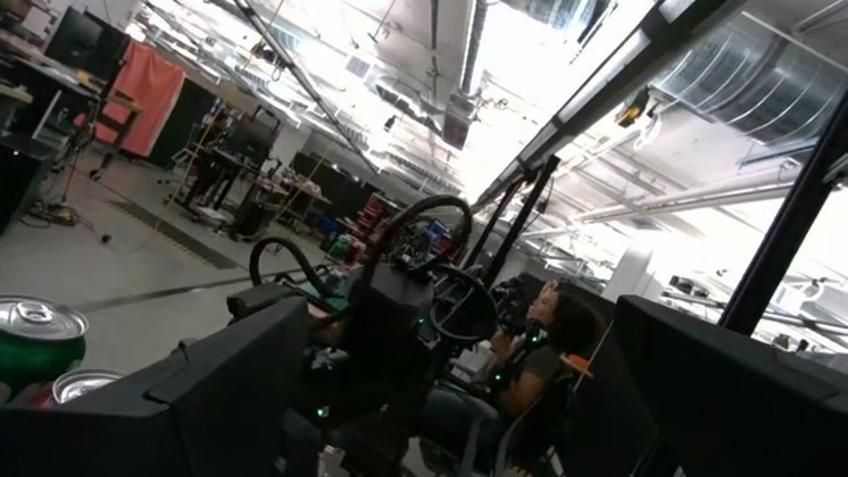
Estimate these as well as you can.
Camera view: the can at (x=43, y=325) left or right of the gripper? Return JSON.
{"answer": "left"}

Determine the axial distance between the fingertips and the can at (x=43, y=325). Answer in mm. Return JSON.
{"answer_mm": 126}

